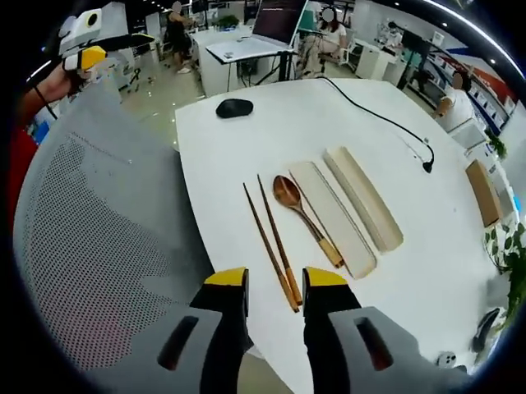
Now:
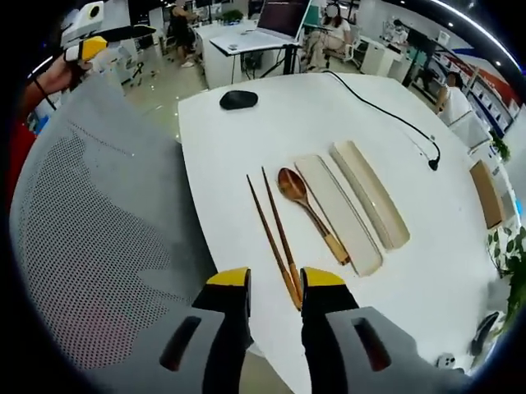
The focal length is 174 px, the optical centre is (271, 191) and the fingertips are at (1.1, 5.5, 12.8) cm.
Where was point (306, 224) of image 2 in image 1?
[301, 229]
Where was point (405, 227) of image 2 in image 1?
[398, 229]
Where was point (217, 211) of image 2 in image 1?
[214, 217]
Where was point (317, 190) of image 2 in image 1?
[311, 196]
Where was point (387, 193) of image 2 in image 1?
[380, 196]
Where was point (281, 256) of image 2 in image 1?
[277, 260]
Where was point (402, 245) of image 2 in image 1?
[395, 247]
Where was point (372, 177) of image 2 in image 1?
[365, 182]
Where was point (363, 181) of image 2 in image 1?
[356, 186]
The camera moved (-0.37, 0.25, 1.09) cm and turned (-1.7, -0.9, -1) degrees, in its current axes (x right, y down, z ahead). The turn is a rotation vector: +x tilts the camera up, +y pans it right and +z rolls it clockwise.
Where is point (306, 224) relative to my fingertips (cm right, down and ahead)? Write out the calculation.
In image 1: (301, 229)
Lens distortion: small
Corrected for the turn = (301, 229) rotated by (1.7, 0.9, 1) degrees = (303, 224)
Disparity in x = 303 - 306 = -3 px, too small to triangulate
Estimated depth ≈ 26.5 cm
Right of the camera ≈ 5.5 cm
Down from the camera ≈ 5.1 cm
From the fingertips = (right, down, depth) - fingertips = (5.5, 5.1, 26.5) - (1.1, 5.5, 12.8) = (4.4, -0.4, 13.7) cm
If I closed now, would that point be between the fingertips? no
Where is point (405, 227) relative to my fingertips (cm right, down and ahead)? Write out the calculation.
In image 1: (398, 229)
Lens distortion: too large to triangulate
Estimated depth ≈ 23.9 cm
Right of the camera ≈ 24.0 cm
Down from the camera ≈ 6.4 cm
From the fingertips = (right, down, depth) - fingertips = (24.0, 6.4, 23.9) - (1.1, 5.5, 12.8) = (22.9, 0.9, 11.1) cm
If I closed now, would that point be between the fingertips? no
